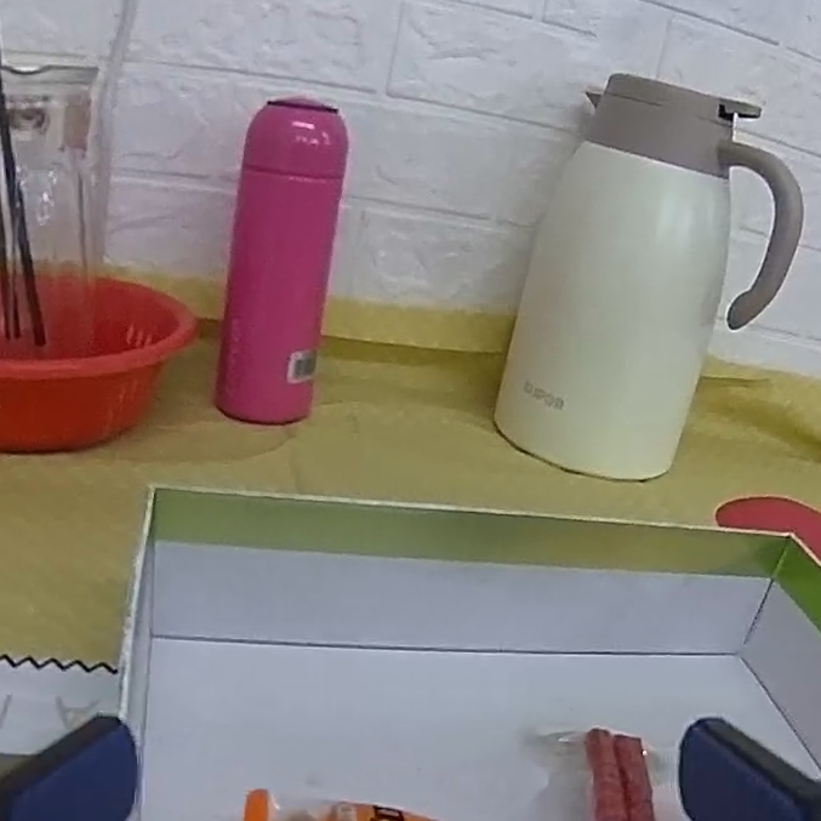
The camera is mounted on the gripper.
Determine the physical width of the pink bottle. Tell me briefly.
I'd say 6.2 centimeters.
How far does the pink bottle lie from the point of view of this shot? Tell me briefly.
I'd say 49.6 centimeters.
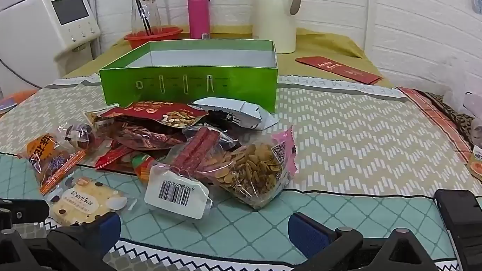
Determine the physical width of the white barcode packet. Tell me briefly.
I'd say 3.0 centimeters.
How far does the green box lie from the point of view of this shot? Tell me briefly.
I'd say 36.5 centimeters.
